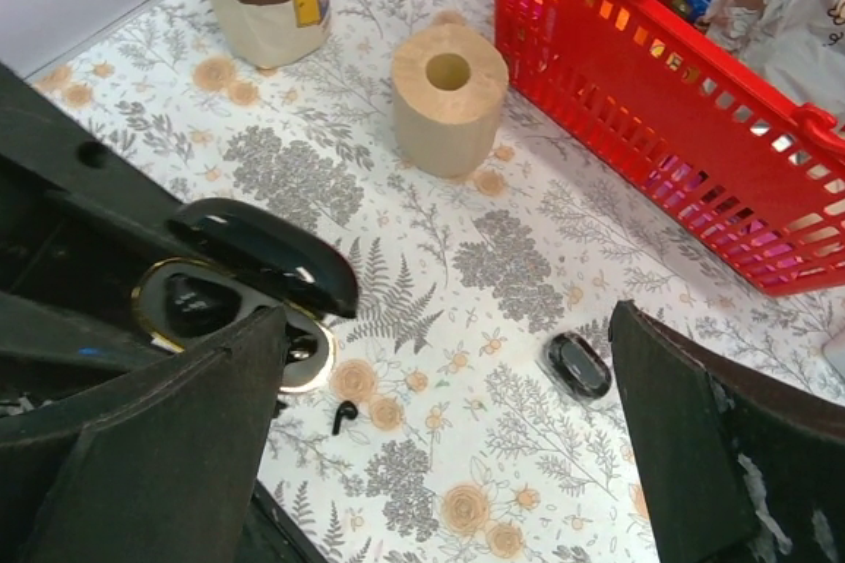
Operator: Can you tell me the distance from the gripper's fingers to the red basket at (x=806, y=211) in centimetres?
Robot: 39.5 cm
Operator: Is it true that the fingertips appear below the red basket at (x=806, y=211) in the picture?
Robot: yes
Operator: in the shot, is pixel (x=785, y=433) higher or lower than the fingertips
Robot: lower
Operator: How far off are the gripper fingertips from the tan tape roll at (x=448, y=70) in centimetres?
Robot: 41.7 cm
